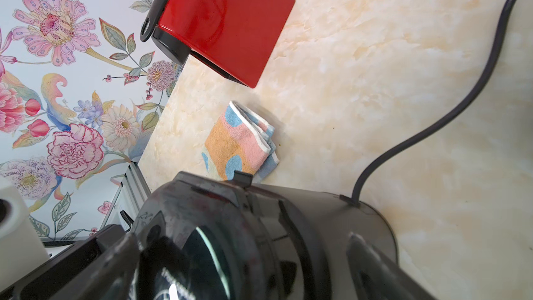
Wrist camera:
(1) teleop check: sideways distance from claw to the red machine located at (228,18), in metres?
Solution: Left 0.026 m.
(2) How far does the hand have to reach forward to get level with the red machine located at (228,18), in metres?
Solution: Approximately 0.319 m.
(3) Report the red machine located at (228,18)'s offset above or below the gripper's aim line in the gripper's own frame. Use metres.
Solution: Up 0.083 m.
